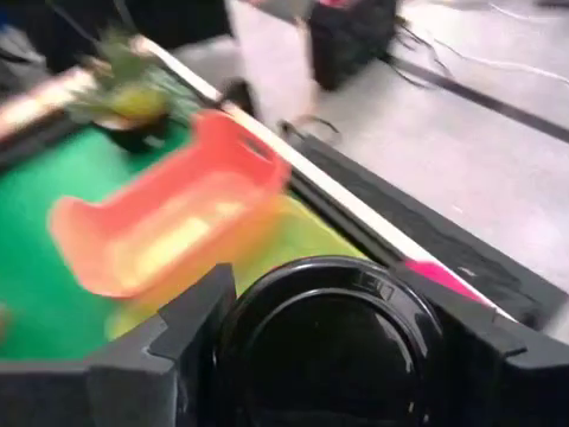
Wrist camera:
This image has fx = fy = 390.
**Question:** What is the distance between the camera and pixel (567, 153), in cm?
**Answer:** Approx. 147.1 cm

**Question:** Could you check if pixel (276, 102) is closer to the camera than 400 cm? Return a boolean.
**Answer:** True

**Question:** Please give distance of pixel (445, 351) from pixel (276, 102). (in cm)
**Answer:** Approx. 194.9 cm

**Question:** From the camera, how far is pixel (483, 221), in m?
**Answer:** Approx. 1.350 m

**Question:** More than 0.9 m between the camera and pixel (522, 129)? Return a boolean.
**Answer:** True

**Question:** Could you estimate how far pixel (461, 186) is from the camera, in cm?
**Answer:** Approx. 145.5 cm

